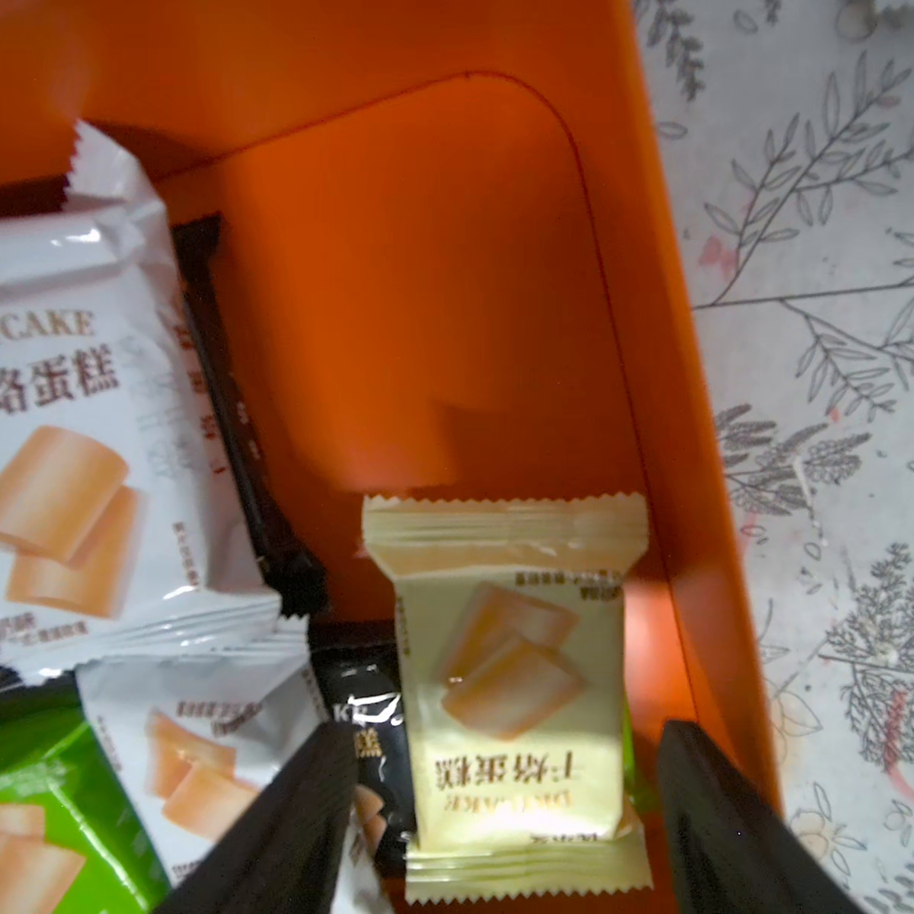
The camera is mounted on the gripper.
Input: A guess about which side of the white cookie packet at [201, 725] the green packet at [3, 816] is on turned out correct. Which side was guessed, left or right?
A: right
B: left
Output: B
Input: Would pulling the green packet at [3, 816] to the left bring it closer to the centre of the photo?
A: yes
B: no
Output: B
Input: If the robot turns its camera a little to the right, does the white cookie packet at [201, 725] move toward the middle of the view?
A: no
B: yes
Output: A
